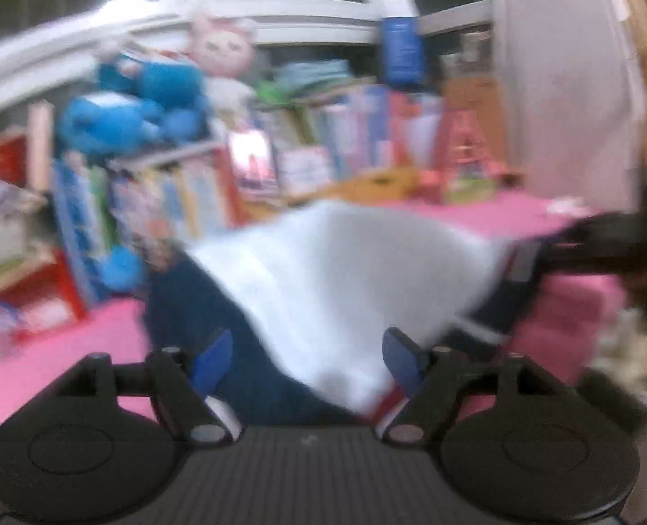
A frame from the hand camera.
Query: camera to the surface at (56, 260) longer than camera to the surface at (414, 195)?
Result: no
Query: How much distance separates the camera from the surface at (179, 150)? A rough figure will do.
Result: 22 inches
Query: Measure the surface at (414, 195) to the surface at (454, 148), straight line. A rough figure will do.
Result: 7 inches
